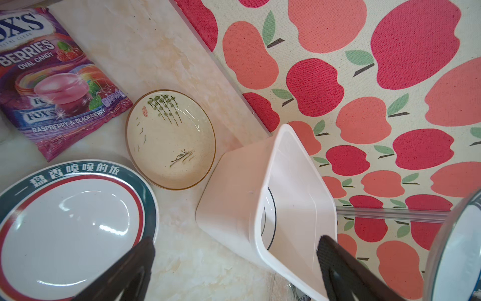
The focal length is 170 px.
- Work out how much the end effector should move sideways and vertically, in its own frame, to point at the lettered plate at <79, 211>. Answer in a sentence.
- The alignment correction needed for the lettered plate at <79, 211> in the gripper frame is 209 millimetres to the left and 83 millimetres down.
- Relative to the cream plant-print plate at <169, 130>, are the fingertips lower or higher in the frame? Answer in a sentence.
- In the frame, the fingertips appear lower than the cream plant-print plate at <169, 130>.
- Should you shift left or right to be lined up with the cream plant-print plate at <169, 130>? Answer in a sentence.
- Measured against the claw, the cream plant-print plate at <169, 130> lies left.
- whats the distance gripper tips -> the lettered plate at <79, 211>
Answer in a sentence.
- The Euclidean distance from the gripper fingertips to the lettered plate at <79, 211> is 246 millimetres.
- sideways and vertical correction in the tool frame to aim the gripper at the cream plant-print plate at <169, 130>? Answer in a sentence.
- To center the cream plant-print plate at <169, 130> on the tool axis, the gripper moves 134 millimetres to the left and 33 millimetres down.
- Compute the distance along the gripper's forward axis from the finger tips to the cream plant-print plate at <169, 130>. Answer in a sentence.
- Measured along the approach axis, the fingertips are short of the cream plant-print plate at <169, 130> by 249 millimetres.
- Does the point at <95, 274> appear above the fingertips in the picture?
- No.
